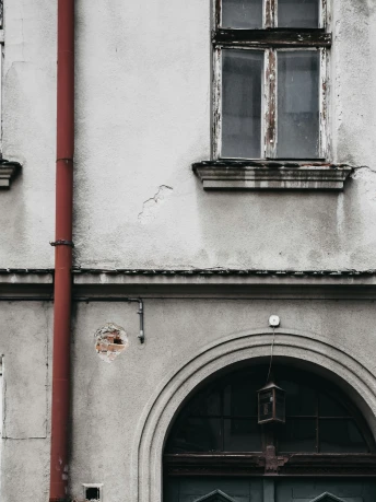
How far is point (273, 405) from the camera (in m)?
8.523
